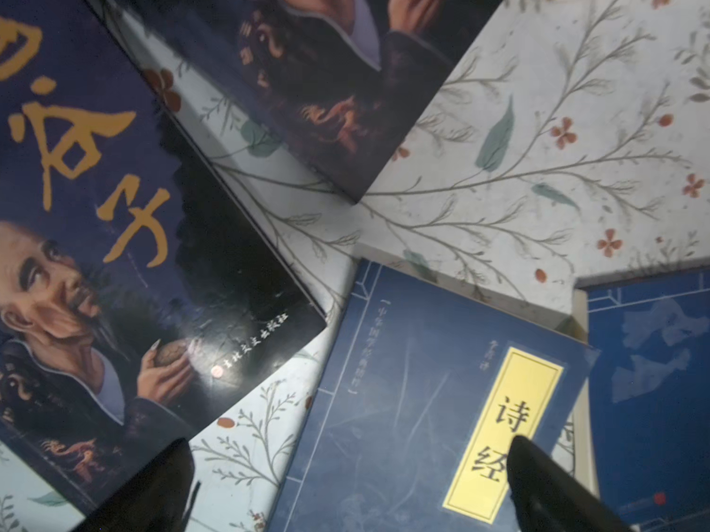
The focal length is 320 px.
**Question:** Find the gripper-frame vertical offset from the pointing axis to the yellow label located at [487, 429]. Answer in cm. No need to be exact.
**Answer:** The gripper should go 6 centimetres down.

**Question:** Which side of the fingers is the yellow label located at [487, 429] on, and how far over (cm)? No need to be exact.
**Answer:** It comes to 8 centimetres to the right.

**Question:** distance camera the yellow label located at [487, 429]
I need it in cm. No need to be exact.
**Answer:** Depth: 17 centimetres.

